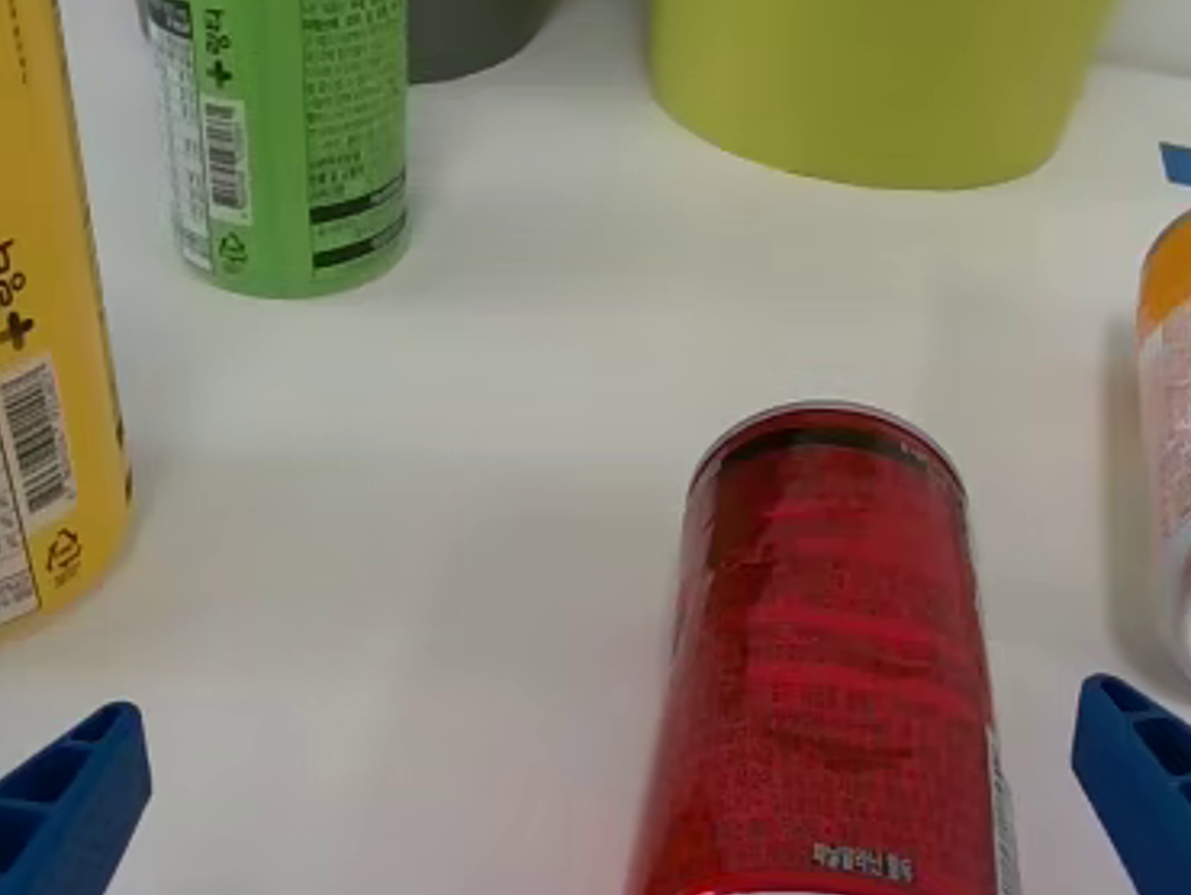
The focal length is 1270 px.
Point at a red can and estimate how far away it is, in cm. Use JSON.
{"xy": [825, 883], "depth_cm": 14.3}
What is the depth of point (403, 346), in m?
0.319
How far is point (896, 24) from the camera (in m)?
0.391
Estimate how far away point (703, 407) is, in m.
0.309
